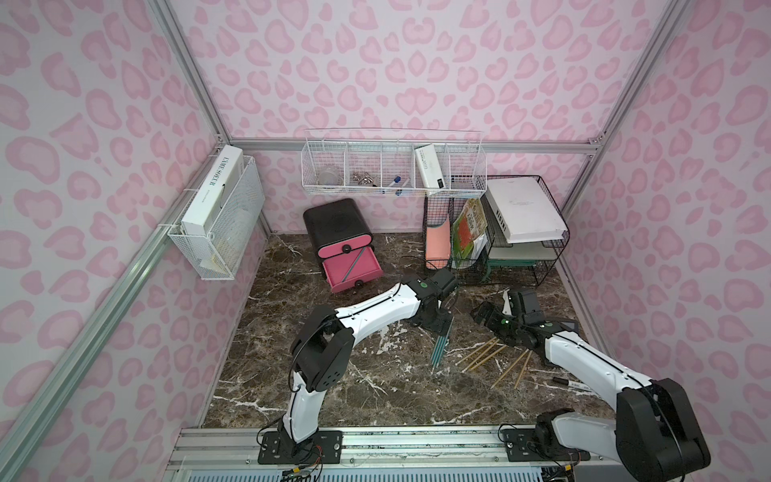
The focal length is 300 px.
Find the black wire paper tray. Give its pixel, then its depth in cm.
(543, 254), 92.3 cm
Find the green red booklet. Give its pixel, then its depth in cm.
(470, 229), 103.4 cm
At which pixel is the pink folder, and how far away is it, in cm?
(437, 239), 111.2 cm
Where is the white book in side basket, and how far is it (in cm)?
(209, 203), 69.4 cm
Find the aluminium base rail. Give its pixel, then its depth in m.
(239, 449), 0.763 m
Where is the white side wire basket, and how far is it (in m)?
(218, 255), 0.738 m
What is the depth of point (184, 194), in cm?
77.9
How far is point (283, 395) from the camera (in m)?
0.839
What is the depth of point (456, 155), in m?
0.980
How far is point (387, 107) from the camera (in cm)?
90.6
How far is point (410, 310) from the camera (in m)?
0.615
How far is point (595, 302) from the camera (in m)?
1.043
